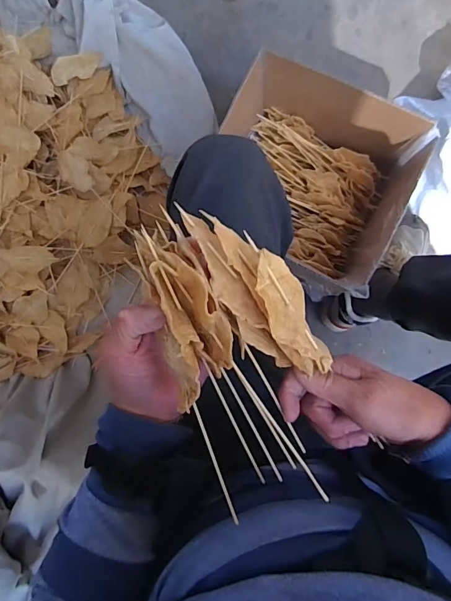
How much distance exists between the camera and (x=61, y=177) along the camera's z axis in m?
0.816

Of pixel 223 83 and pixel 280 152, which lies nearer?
pixel 280 152

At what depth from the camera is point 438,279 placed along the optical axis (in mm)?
571

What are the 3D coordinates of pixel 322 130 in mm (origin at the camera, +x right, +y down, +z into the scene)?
(186, -326, 786)

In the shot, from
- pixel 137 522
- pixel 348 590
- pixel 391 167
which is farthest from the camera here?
pixel 391 167

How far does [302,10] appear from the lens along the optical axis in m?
0.867

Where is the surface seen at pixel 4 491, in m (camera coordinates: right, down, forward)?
(-0.363, 0.312, 0.673)

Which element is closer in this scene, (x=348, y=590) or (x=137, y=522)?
(x=348, y=590)

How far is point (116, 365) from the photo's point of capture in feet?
1.029

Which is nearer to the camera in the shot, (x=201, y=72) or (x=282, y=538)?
(x=282, y=538)

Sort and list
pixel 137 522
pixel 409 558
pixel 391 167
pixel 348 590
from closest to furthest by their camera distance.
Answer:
pixel 348 590 → pixel 409 558 → pixel 137 522 → pixel 391 167

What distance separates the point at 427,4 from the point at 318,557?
104.6cm

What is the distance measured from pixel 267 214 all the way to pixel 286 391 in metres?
0.196

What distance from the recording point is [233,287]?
0.303 meters

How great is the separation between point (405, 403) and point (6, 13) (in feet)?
3.775

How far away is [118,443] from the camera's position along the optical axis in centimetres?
35.1

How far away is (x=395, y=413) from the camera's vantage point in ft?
1.016

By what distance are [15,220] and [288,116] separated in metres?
0.562

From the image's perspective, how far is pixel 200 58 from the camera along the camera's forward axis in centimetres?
89.6

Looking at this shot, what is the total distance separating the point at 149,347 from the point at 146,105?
67.3 centimetres

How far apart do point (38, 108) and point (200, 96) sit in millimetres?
321

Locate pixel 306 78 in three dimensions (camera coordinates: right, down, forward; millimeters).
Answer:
(137, -372, 690)

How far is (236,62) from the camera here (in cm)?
88.5
